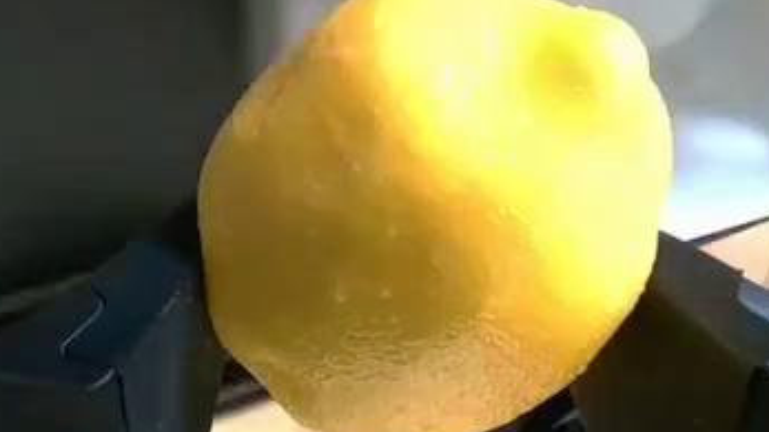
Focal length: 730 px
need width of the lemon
The lemon is roughly 0.057 metres across.
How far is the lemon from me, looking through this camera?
The estimated depth of the lemon from the camera is 0.069 metres.
